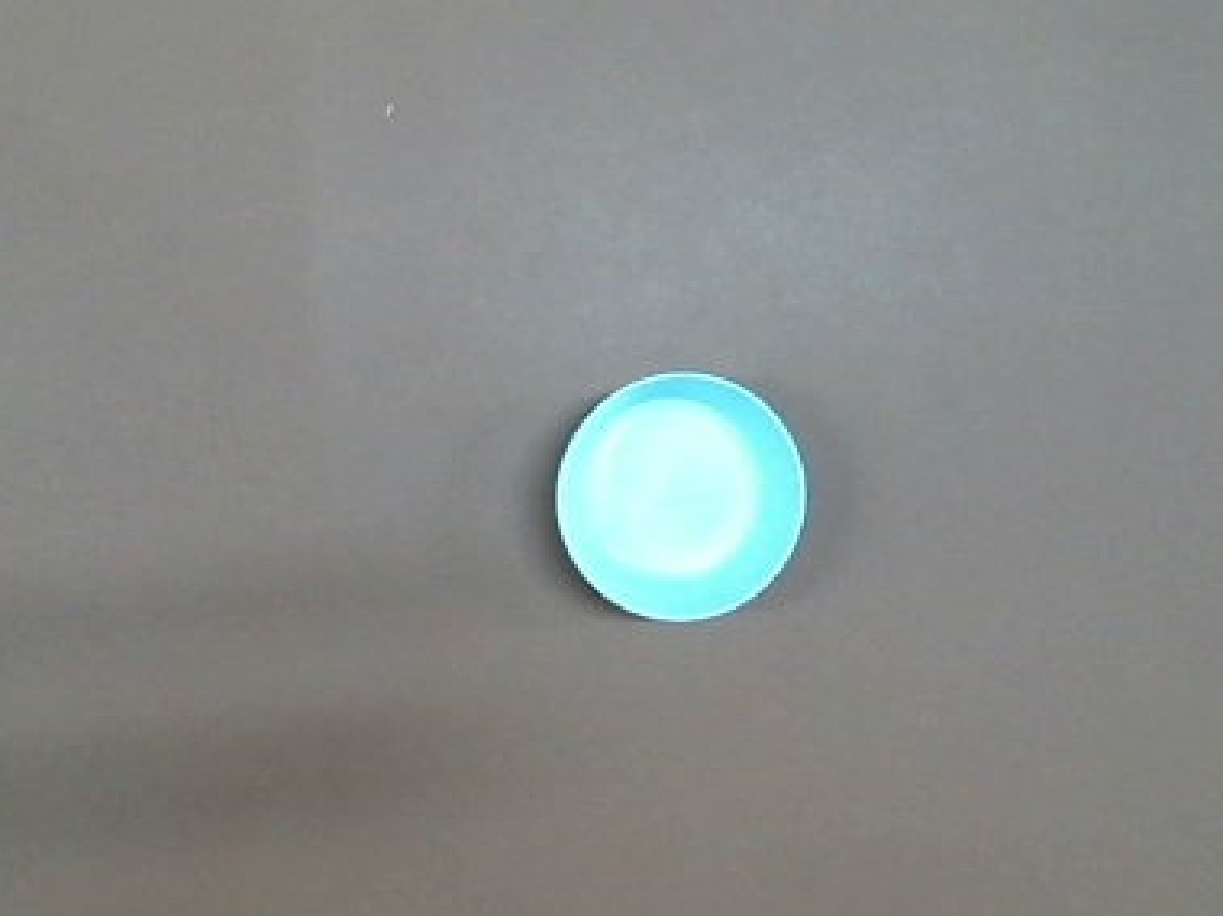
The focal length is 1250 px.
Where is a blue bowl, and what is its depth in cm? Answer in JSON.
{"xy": [682, 495], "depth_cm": 63.9}
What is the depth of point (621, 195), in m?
0.620
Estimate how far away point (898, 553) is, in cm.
64.4
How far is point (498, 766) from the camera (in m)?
0.655
